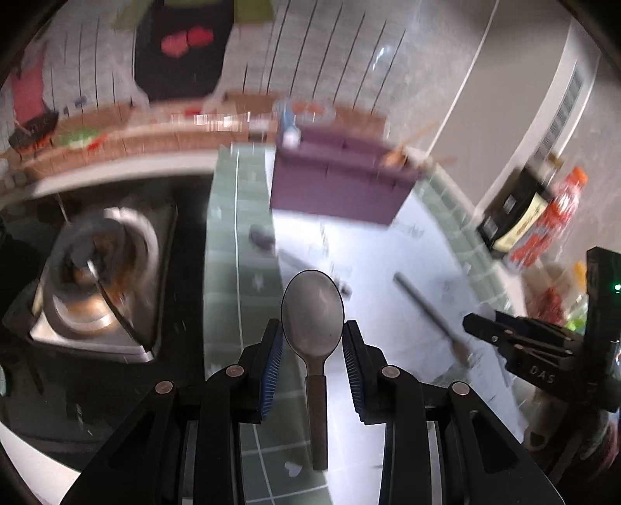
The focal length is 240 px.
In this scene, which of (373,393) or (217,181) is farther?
(217,181)

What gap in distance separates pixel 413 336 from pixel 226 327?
0.203 m

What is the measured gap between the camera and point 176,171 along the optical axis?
12.61 inches

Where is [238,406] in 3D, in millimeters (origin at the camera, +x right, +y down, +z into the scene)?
(-23, 46, 64)

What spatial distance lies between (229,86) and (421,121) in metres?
0.392

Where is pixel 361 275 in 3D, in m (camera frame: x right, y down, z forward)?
(0.061, 0.015, 0.286)

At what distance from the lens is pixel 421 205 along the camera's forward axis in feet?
1.386

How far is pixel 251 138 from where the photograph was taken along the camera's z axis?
379mm

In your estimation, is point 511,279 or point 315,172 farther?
point 511,279

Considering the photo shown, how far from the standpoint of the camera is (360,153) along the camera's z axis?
32.0cm

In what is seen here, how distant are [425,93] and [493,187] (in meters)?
0.234

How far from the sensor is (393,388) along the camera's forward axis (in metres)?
0.068

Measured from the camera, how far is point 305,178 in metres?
0.274

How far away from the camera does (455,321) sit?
27.6 centimetres

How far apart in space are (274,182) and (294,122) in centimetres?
8.8

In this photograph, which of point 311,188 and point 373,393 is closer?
point 373,393

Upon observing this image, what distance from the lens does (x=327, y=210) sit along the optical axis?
0.318 m
